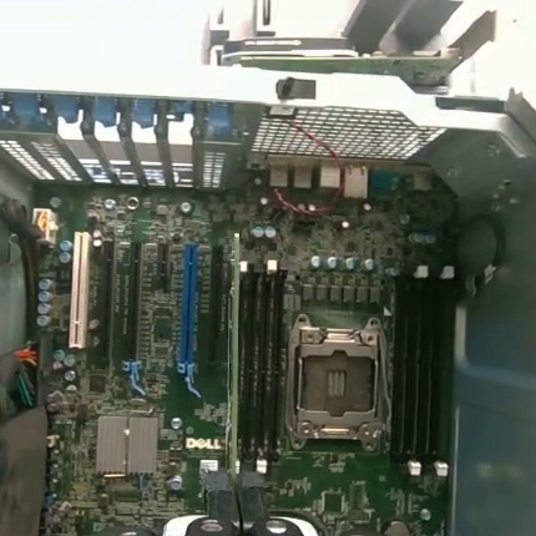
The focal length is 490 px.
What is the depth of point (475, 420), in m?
0.35
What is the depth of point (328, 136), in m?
0.31
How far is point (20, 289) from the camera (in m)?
0.36
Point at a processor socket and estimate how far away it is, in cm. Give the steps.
Position in the image: (335, 377)
Endpoints: (334, 438), (341, 329)
Apparent span = √((341 - 334)² + (438 - 329)²) = 109 px
True span ≈ 8.2 cm
Distance from the camera = focal length · true span / apparent span = 490 · 8.2 / 109 = 36.9 cm
